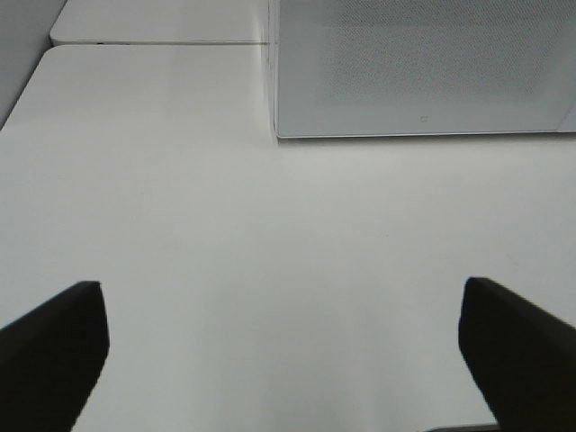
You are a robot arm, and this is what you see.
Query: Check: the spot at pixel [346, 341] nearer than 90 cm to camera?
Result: Yes
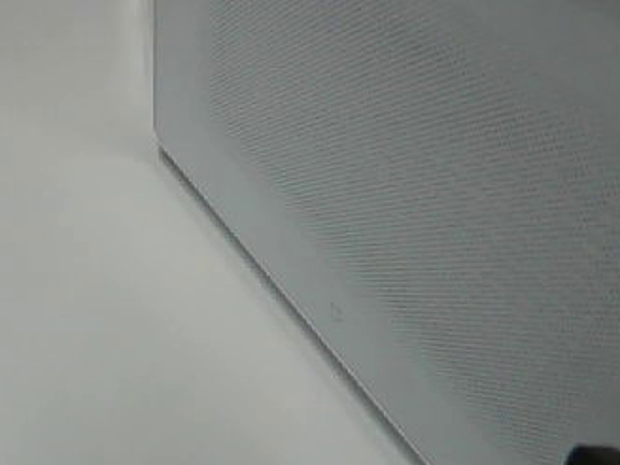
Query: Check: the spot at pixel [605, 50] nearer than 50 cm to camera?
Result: Yes
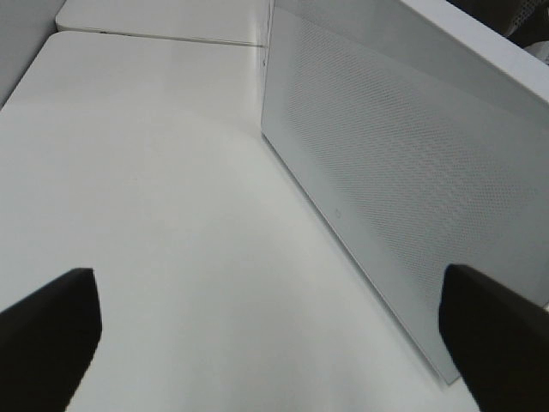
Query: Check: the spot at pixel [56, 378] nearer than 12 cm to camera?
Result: Yes
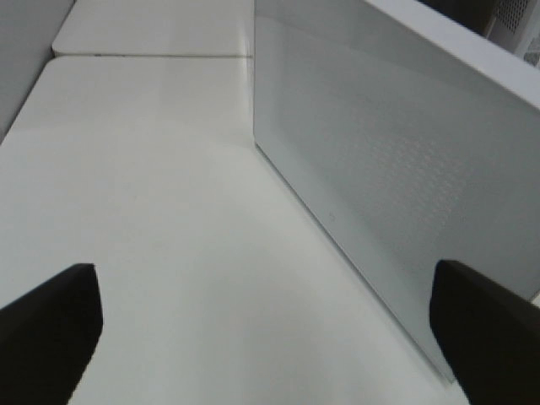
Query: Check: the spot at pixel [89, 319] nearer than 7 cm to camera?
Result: No
